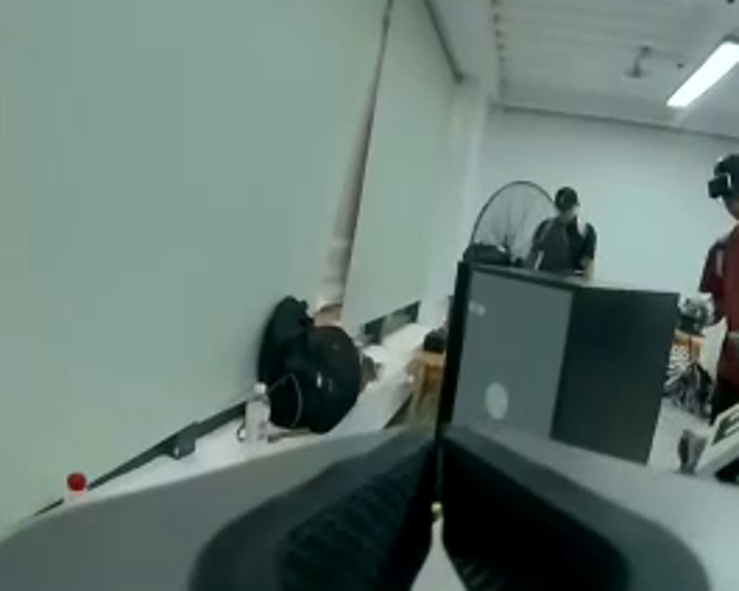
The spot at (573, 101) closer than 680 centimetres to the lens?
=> yes
